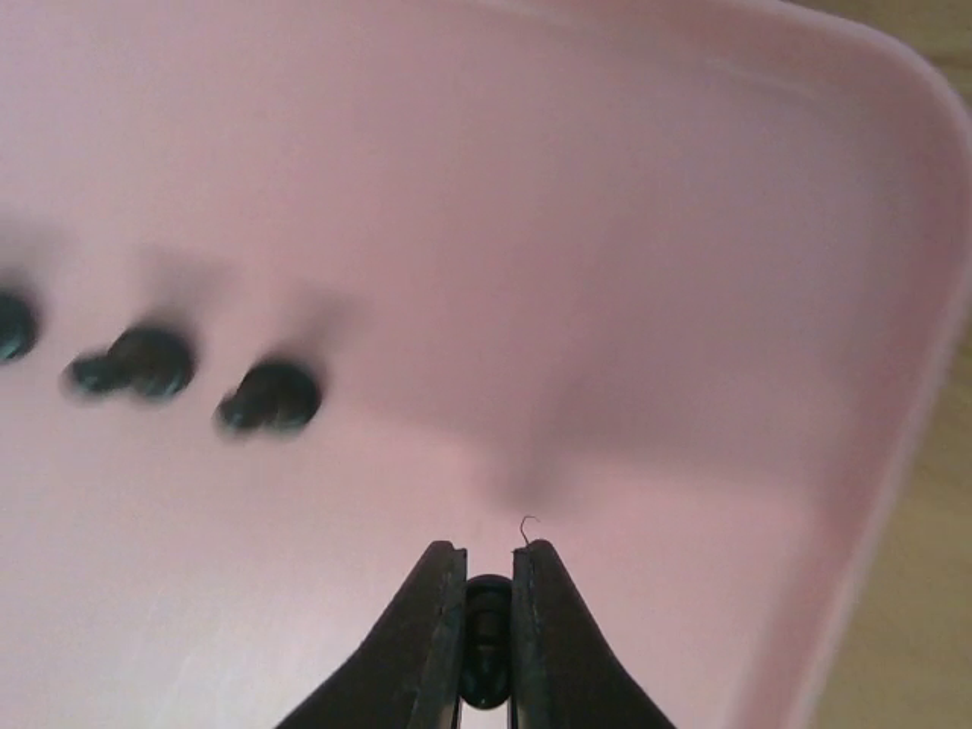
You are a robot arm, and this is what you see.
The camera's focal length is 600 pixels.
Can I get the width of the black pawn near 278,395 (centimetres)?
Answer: 1.4 centimetres
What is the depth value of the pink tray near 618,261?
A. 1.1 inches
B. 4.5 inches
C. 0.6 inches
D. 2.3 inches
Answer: B. 4.5 inches
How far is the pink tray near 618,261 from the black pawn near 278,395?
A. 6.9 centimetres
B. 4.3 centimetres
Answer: A. 6.9 centimetres
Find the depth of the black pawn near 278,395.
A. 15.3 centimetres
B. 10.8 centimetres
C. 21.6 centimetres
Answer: B. 10.8 centimetres
